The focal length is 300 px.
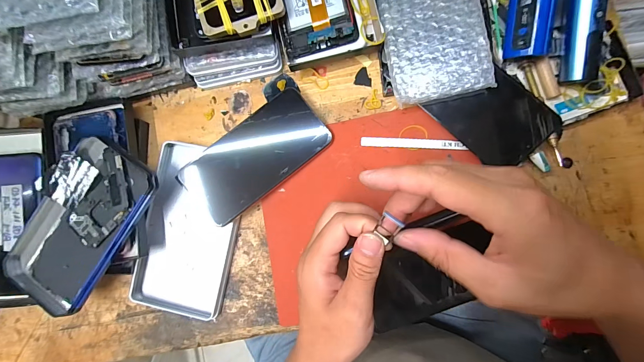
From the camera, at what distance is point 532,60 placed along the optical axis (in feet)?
0.941

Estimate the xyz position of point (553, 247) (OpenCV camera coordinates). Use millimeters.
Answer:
(116, 33, 148)

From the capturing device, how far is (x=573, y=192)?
0.294 metres

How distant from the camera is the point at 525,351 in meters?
0.404

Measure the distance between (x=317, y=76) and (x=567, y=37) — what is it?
0.787 feet

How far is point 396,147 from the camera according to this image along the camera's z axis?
0.310 metres

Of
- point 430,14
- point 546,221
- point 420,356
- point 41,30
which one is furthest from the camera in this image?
point 420,356

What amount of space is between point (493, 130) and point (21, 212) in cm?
48.9

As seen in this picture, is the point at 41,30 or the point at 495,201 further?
the point at 41,30

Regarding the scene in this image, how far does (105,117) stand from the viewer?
0.315 meters

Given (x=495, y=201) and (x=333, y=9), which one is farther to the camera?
(x=333, y=9)

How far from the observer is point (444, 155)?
30.6cm

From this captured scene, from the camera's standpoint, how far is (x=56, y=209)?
304 mm

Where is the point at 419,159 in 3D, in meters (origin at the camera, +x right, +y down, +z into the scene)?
(0.102, -0.023, 0.309)

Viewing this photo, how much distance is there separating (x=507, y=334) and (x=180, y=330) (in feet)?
1.386

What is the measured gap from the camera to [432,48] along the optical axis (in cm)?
28.1

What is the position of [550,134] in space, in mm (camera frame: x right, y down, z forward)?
(213, -43, 275)

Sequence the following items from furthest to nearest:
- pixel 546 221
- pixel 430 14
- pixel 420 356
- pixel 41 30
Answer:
pixel 420 356
pixel 430 14
pixel 41 30
pixel 546 221

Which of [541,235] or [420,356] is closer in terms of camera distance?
[541,235]

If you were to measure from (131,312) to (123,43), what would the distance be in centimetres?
27.8

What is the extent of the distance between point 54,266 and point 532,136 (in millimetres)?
493

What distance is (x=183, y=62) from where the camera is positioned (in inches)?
11.91

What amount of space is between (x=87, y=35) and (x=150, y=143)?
12.8 cm
